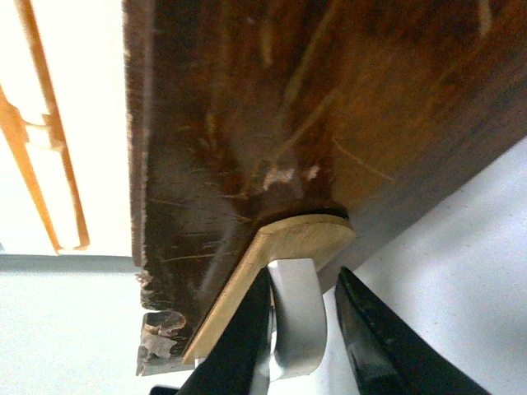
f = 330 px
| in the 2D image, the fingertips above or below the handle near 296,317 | above |
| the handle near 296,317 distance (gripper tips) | 15 millimetres |
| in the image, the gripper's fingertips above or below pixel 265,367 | above |
